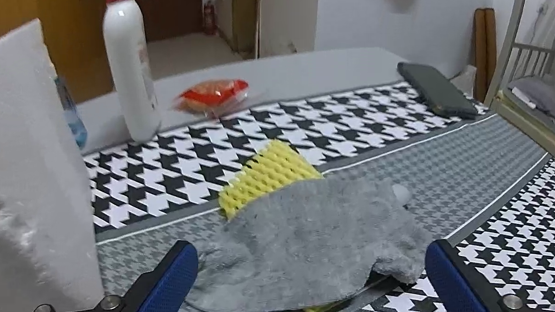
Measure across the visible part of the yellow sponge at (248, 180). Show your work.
True span ≈ 6.6 cm
Edges: (219, 193), (302, 156)
Apparent span = √((302 − 219)² + (193 − 156)²) = 91 px
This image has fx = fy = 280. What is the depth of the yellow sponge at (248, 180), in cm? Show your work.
Distance from the camera = focal length × true span / apparent span = 280 × 6.6 / 91 = 20.3 cm
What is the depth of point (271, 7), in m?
1.61
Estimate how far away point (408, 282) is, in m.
0.16
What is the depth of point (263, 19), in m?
1.77
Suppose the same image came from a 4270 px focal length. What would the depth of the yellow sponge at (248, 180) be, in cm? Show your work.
Distance from the camera = focal length × true span / apparent span = 4270 × 6.6 / 91 = 309.7 cm
